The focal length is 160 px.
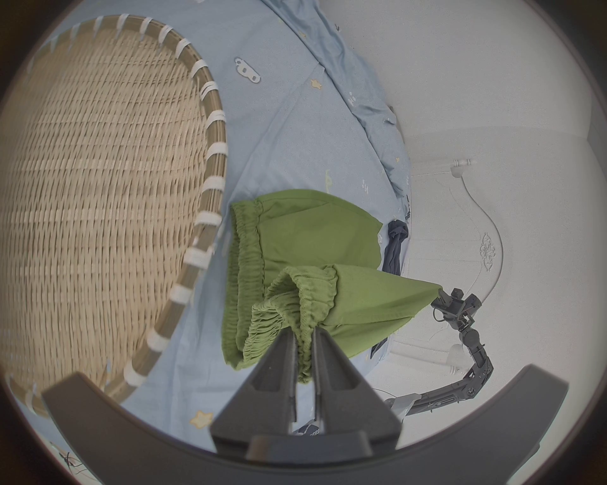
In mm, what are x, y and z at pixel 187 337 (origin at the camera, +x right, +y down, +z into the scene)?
(-118, 96, 131)

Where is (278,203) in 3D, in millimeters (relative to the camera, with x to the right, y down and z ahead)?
(-31, -51, 206)

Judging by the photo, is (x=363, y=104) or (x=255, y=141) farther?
(x=363, y=104)

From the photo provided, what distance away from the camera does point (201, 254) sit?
0.080 metres

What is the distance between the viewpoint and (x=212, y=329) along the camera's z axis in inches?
6.03

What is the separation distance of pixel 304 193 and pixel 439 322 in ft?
3.474

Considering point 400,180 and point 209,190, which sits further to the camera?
point 400,180

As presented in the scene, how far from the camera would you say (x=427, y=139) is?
3.821 ft

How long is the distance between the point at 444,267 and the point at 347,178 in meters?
0.913

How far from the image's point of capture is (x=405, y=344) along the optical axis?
0.790 metres

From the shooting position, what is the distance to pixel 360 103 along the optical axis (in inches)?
15.93

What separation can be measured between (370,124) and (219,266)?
61.8 centimetres

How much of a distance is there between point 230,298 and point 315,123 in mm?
338

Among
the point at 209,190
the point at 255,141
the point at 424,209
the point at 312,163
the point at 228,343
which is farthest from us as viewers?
the point at 424,209

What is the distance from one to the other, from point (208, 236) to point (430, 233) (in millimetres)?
1229

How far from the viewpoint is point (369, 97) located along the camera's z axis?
423 millimetres

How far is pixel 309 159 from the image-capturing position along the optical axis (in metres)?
0.271

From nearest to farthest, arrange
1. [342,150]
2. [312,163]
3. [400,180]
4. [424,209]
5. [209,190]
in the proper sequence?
1. [209,190]
2. [312,163]
3. [342,150]
4. [400,180]
5. [424,209]

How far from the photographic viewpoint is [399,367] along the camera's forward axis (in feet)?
2.453

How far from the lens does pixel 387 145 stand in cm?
56.5

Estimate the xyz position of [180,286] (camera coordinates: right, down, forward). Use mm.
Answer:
(-63, 23, 71)

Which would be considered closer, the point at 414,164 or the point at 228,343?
the point at 228,343

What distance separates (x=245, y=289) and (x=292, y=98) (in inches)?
12.50
